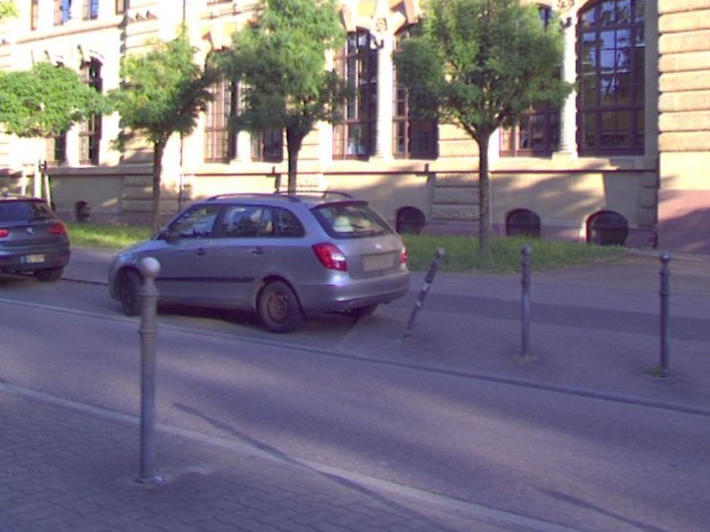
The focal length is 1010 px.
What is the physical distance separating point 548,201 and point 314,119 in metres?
6.06

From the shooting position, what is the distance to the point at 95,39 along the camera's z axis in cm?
3373

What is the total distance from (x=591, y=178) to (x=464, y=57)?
6.51m

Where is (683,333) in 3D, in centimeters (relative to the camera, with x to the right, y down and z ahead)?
(339, 67, 1056)

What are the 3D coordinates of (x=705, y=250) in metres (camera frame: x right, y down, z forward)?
(7.07, -0.32, 20.45)

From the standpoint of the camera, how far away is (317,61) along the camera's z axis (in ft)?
67.2

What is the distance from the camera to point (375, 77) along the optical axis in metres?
31.4

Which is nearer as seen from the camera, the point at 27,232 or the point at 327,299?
the point at 327,299

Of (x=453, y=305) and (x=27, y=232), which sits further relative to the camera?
(x=27, y=232)

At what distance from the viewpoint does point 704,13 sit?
20.2 m

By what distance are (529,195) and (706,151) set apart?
454 cm

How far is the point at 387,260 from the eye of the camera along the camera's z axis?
453 inches

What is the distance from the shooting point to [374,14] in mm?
26734

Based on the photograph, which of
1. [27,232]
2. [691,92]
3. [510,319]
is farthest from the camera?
[691,92]

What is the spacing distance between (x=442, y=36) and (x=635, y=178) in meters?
6.42

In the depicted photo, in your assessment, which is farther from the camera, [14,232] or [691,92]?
[691,92]

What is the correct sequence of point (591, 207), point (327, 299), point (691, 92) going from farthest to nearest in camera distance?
point (591, 207) → point (691, 92) → point (327, 299)

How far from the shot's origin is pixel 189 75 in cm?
2439

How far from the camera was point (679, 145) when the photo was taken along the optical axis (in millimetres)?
20716

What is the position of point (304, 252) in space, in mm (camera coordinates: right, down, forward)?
(-541, -151, 10968)

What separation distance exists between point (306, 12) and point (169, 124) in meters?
5.23

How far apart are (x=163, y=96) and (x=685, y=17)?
11766mm

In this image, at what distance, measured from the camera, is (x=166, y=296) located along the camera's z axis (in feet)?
40.9
